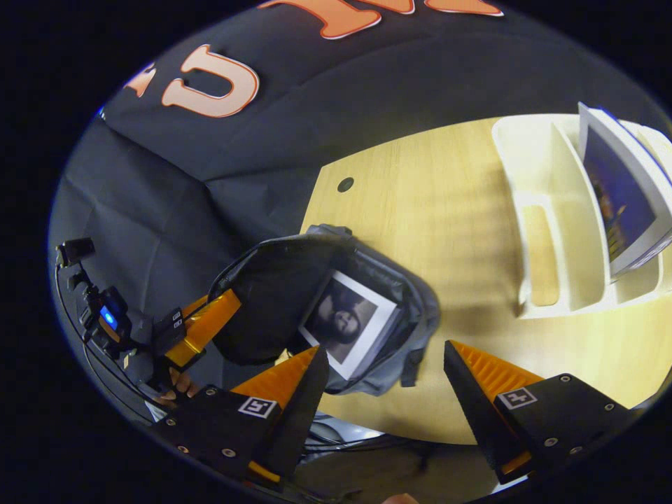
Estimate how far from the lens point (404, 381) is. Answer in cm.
27.6 centimeters
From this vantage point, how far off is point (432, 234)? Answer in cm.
37.5 centimeters
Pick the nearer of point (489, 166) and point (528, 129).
point (528, 129)
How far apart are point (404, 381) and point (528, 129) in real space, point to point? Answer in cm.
42.5 centimeters
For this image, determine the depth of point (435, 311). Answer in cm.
29.4 centimeters
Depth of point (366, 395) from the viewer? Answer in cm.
32.8 centimeters
